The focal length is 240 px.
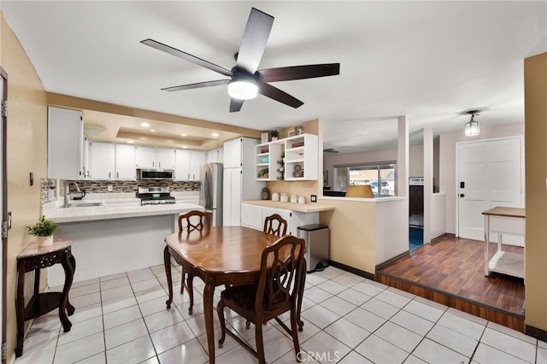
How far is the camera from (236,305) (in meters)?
1.70

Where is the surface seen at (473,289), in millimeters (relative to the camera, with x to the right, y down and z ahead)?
(2130, 1145, 2527)

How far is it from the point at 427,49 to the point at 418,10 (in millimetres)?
531

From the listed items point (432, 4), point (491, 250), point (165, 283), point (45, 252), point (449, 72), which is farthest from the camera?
point (491, 250)

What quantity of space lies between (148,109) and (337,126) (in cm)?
321

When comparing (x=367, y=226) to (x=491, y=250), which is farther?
(x=491, y=250)

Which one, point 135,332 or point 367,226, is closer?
point 135,332

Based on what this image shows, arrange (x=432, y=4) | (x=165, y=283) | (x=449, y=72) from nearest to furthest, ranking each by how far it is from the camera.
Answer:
1. (x=432, y=4)
2. (x=449, y=72)
3. (x=165, y=283)

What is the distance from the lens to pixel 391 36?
171 centimetres

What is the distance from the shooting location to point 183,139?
555cm

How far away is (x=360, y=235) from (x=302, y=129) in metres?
1.92

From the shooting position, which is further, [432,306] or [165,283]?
[165,283]

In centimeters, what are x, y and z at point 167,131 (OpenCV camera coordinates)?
(-192, -93, 431)

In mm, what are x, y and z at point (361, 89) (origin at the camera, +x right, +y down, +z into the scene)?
(997, -1045, 2668)

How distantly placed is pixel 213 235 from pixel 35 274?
167 cm

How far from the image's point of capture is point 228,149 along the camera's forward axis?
4.96 metres

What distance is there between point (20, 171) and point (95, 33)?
117cm

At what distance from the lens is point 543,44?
1789 millimetres

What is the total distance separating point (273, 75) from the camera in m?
1.77

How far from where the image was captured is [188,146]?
228 inches

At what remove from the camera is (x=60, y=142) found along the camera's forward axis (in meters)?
2.88

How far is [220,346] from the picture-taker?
5.97 ft

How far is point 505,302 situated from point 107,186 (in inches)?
262
